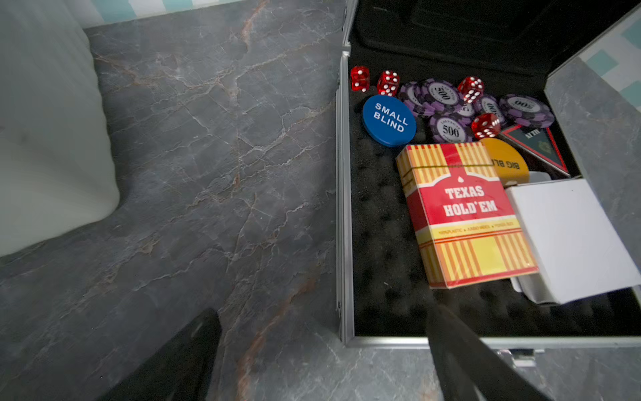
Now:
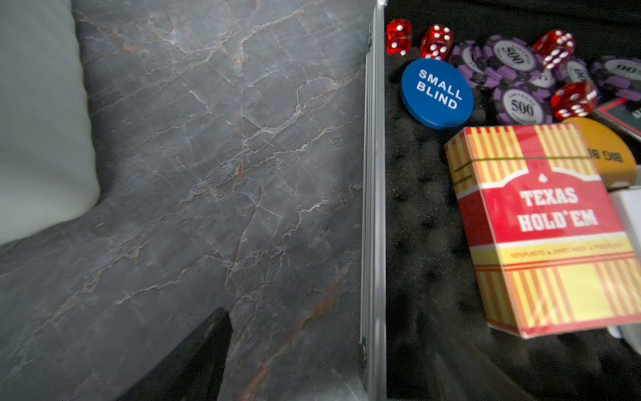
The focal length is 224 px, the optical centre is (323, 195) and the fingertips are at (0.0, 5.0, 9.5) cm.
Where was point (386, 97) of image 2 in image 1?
[351, 123]
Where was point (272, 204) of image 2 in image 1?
[264, 207]
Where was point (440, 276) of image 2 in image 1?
[395, 255]
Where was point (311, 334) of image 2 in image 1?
[298, 306]
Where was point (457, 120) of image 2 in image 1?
[404, 140]
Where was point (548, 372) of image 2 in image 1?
[473, 319]
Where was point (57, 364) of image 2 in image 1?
[82, 343]
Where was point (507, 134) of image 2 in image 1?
[436, 149]
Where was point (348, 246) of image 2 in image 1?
[326, 237]
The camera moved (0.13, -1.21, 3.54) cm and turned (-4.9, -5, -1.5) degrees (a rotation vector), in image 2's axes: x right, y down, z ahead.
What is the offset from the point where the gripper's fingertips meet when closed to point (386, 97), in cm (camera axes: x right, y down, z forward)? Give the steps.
In image 1: (351, 123)
Lens distortion: small
With the camera's turn undone = (351, 123) rotated by (4.9, 5, 1.5) degrees = (375, 101)
Shift in x = 375 - 386 = -11 px
Pixels from centre = 375 - 323 = 52 px
Depth = (focal length · move right - pixels from centre · move ahead) / shift = (224 · 0.13 - 52 · 3.54) / (-11) = (29.12 - 184.08) / (-11) = -154.96 / (-11) = 14.1 cm
Right of the camera ≈ 4.0 cm
Down from the camera ≈ -5.8 cm
From the fingertips = (right, down, depth) - fingertips = (4.0, -5.8, 14.1) - (0.0, 5.0, 9.5) = (4.0, -10.8, 4.6) cm
Between the fingers? no
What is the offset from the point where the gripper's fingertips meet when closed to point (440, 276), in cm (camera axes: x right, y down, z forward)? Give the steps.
In image 1: (395, 255)
Lens distortion: small
With the camera's turn undone = (395, 255) rotated by (4.9, 5, 1.5) degrees = (414, 239)
Shift in y = 239 - 276 = -37 px
Pixels from centre = 239 - 195 = 44 px
Depth = (focal length · move down - pixels from centre · move ahead) / shift = (224 · (-1.21) - 44 · 3.54) / (-37) = (-271.04 - 155.76) / (-37) = -426.8 / (-37) = 11.5 cm
Right of the camera ≈ 6.0 cm
Down from the camera ≈ 3.9 cm
From the fingertips = (right, down, depth) - fingertips = (6.0, 3.9, 11.5) - (0.0, 5.0, 9.5) = (6.0, -1.1, 2.0) cm
Between the fingers? no
